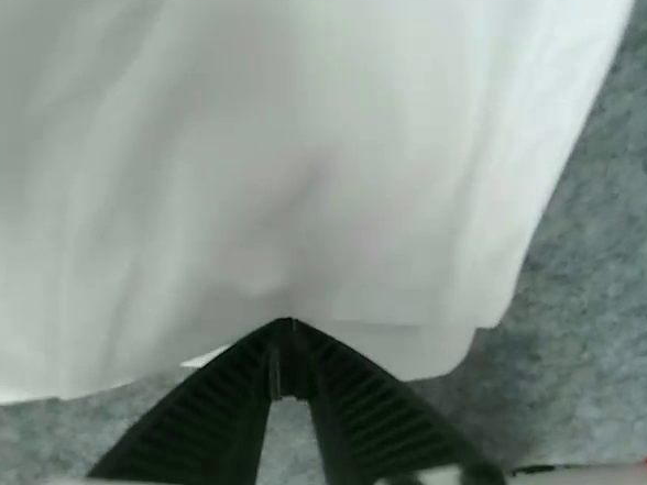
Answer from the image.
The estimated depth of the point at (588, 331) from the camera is 5.8 inches.
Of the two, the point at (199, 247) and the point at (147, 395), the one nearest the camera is the point at (199, 247).
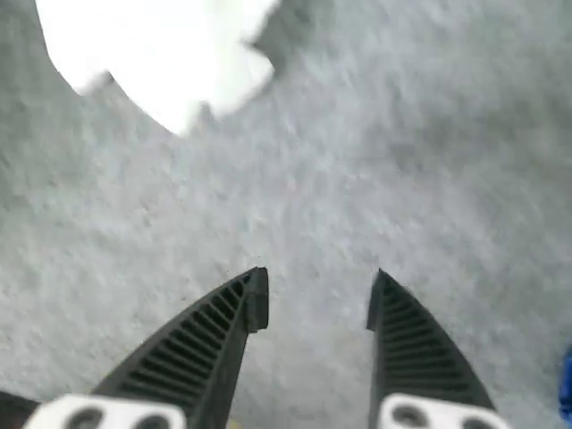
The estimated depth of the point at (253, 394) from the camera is 10.0 inches.
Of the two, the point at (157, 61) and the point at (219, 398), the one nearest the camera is the point at (219, 398).
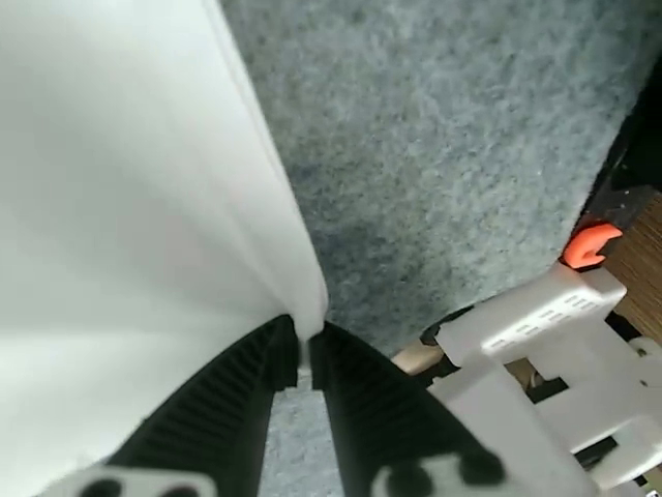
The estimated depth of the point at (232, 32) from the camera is 3.3 inches.
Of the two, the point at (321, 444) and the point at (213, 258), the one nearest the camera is the point at (213, 258).
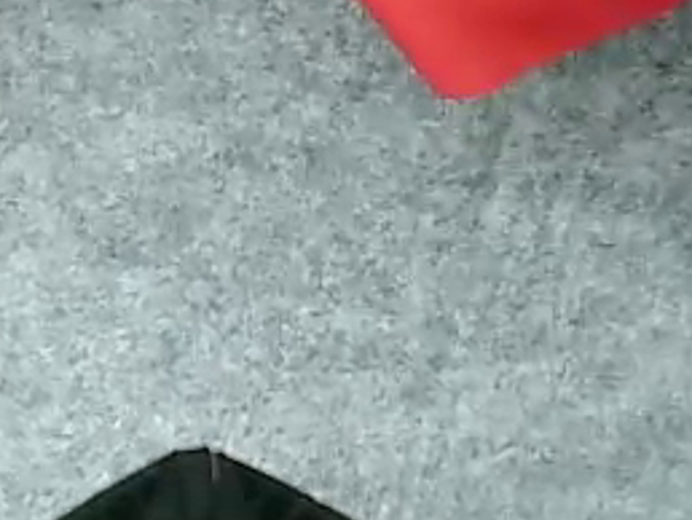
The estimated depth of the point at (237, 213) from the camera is 9.1 inches.
